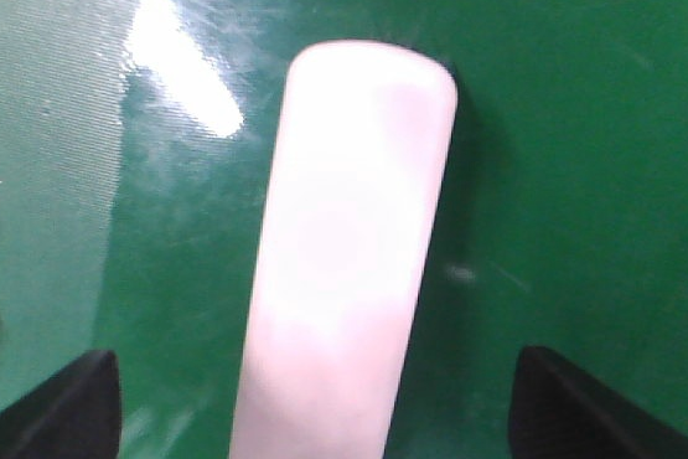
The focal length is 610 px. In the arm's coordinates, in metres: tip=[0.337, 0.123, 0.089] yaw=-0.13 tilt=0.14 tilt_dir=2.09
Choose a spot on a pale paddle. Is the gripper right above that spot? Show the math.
Pale paddle: pixel (342, 274)
Spot straight below the gripper: (324, 342)
Gap right in the picture ≈ 0.003 m
Gap up in the picture ≈ 0.017 m
Picture right, in the arm's axes = (cos(yaw), sin(yaw)) = (cos(-0.13), sin(-0.13)) = (0.992, -0.130)
Picture up, in the arm's axes = (-sin(yaw), cos(yaw)) = (0.130, 0.992)
Move = gap right × picture right + gap up × picture up = 0.003 × (0.992, -0.130) + 0.017 × (0.130, 0.992) = (0.005, 0.016) m
Target = tip + move = (0.337, 0.123) + (0.005, 0.016) = (0.342, 0.139) m
Length of the move = √(0.005² + 0.016²) = 0.017 m
Lined up (within 0.02 m)? 0.017 < 0.02, so yes
